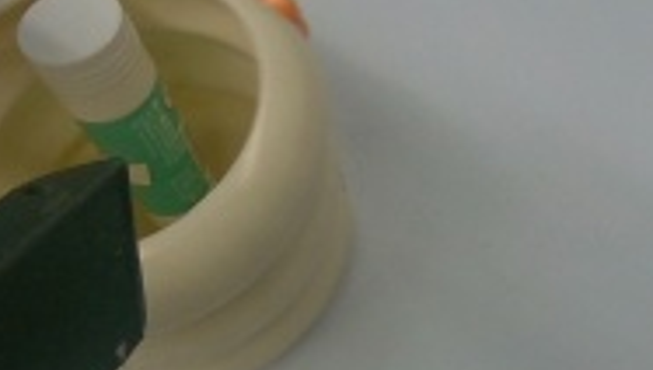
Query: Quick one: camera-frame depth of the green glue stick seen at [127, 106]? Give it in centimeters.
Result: 20.0 centimetres.
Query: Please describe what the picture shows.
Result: The picture shows a cream-coloured round container holding a green and white tube, with a dark gripper finger at the lower left and a plain pale grey surface to the right.
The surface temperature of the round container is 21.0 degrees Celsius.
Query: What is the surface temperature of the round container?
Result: The surface temperature of the round container is 21.0 degrees Celsius.
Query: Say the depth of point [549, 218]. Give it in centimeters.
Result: 26.0 centimetres.
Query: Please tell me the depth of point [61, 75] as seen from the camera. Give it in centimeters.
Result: 18.9 centimetres.
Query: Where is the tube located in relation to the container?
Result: The tube is in the container.
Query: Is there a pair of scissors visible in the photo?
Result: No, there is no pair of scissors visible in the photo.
